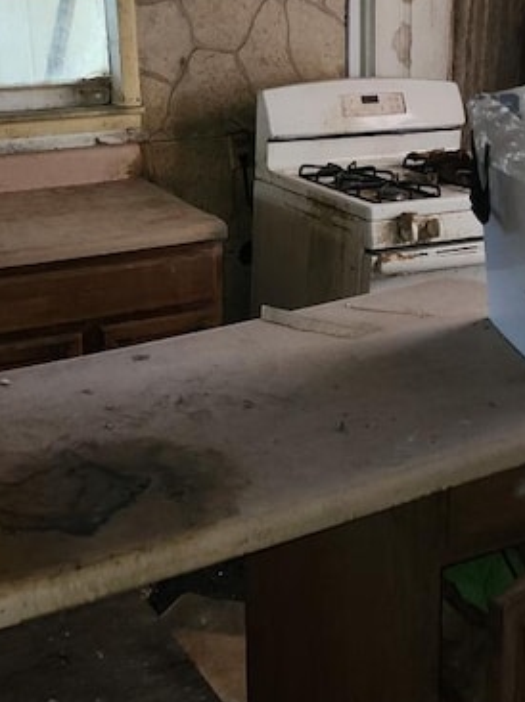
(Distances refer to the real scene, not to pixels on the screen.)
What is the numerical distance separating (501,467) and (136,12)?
2237 millimetres

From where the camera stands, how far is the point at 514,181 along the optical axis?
5.19 feet

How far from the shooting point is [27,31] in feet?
10.4

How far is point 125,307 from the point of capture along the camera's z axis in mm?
2771

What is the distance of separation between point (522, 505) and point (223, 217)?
2107mm

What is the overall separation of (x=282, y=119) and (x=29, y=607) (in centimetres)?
241

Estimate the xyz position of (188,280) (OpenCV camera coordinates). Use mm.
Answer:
(-198, -192, 2826)

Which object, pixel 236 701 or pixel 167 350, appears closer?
pixel 167 350

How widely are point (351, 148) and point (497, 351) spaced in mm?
1804

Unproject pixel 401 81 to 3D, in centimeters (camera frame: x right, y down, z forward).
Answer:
(48, -93, 353)

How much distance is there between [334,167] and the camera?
3.28 meters

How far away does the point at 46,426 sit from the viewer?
1511 millimetres

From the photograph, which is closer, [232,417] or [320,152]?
[232,417]

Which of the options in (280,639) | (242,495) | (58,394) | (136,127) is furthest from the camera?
(136,127)

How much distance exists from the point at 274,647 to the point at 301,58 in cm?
210

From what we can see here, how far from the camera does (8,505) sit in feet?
4.25

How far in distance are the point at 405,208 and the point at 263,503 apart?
173 centimetres

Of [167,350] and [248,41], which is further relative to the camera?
[248,41]

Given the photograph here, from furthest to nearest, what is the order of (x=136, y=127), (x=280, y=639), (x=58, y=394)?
(x=136, y=127) > (x=280, y=639) > (x=58, y=394)

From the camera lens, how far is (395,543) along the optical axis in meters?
1.65

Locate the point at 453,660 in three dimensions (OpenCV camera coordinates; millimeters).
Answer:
(346, 557, 1929)

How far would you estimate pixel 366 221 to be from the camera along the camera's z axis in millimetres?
2833

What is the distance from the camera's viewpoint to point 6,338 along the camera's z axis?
8.74 ft
